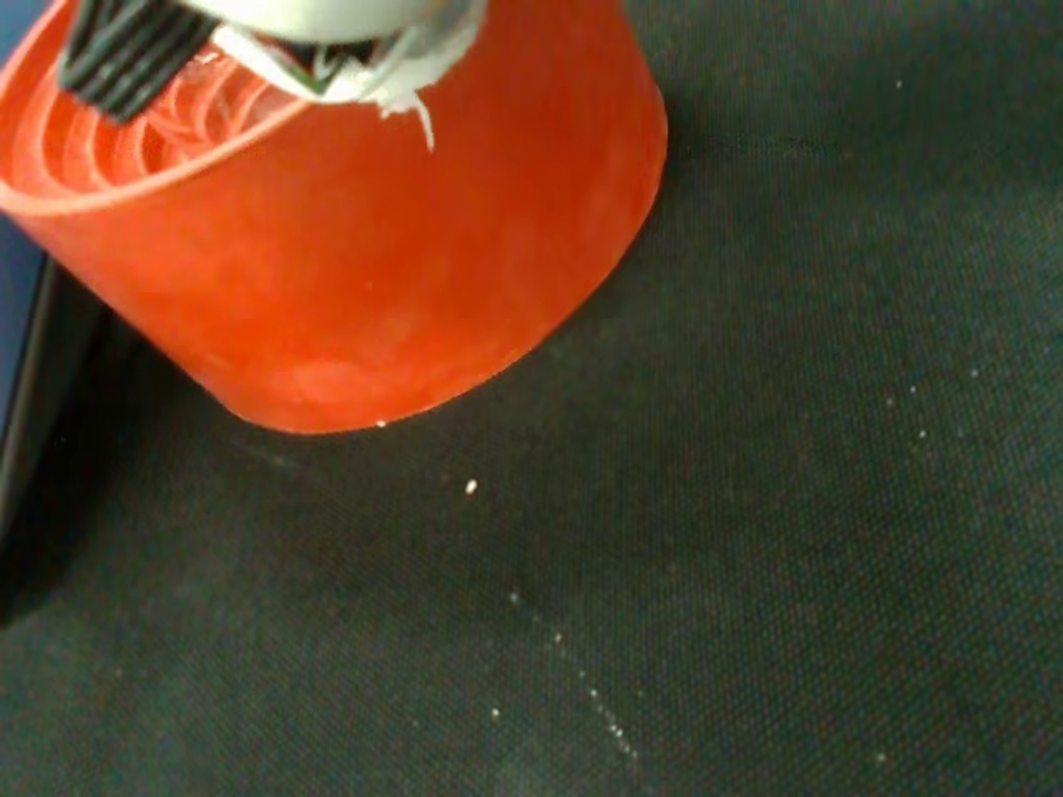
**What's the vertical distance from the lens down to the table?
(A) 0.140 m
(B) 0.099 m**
(B)

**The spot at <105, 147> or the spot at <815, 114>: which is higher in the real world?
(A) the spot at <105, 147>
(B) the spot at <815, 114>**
(A)

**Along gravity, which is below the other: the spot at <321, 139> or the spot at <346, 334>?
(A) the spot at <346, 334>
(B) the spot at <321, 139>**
(A)

